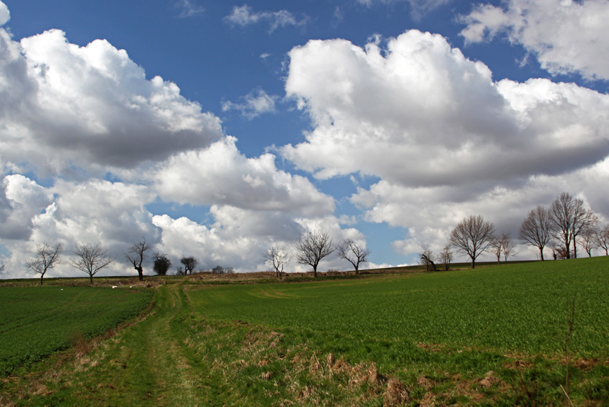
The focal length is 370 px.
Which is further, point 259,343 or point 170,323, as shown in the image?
point 170,323

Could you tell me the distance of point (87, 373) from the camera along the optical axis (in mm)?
16430

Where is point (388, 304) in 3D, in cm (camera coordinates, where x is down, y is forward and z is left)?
(797, 2963, -660)

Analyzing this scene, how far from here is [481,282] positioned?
43.4 meters

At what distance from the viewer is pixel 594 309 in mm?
16296

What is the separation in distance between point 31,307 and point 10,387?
4809 cm

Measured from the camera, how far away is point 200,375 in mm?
16722

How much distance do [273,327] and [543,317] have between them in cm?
1336

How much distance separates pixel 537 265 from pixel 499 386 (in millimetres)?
69066

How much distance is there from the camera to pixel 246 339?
20.6 metres

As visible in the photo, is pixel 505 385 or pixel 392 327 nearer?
pixel 505 385

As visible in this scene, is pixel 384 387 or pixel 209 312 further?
pixel 209 312

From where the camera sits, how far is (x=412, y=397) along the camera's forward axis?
31.4ft

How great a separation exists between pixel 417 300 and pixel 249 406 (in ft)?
69.3

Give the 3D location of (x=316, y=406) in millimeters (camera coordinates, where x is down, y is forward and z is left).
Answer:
(5831, 10770, -339)

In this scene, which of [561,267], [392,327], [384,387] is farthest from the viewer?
[561,267]

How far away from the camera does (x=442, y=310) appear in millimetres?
22001

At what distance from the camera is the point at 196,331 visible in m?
29.0

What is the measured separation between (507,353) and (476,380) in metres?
1.94

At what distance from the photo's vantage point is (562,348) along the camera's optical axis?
10.2m

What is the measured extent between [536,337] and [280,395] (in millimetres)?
8431

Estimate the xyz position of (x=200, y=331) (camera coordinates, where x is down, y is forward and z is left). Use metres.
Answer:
(9.80, 28.14, 7.95)

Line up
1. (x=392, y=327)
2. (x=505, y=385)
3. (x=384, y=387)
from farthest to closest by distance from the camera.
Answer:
(x=392, y=327) > (x=384, y=387) > (x=505, y=385)
